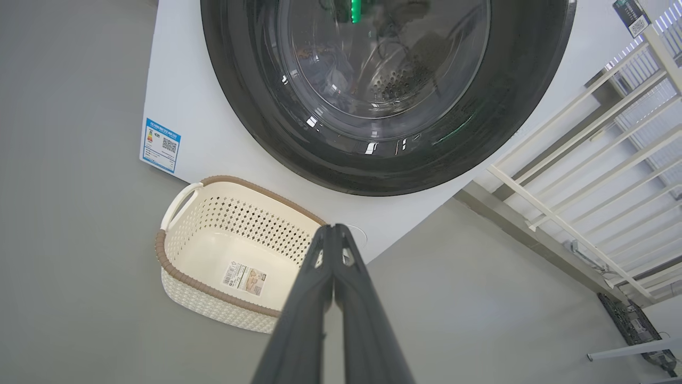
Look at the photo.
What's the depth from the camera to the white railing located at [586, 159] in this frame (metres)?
1.269 m.
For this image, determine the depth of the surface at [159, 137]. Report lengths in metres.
0.482 m.
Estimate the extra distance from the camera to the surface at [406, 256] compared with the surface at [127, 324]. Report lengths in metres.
0.437 m.
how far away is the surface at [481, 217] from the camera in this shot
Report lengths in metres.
1.357 m.
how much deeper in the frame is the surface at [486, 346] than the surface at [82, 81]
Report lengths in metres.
0.118 m.
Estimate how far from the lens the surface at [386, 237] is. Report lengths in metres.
0.593 m.
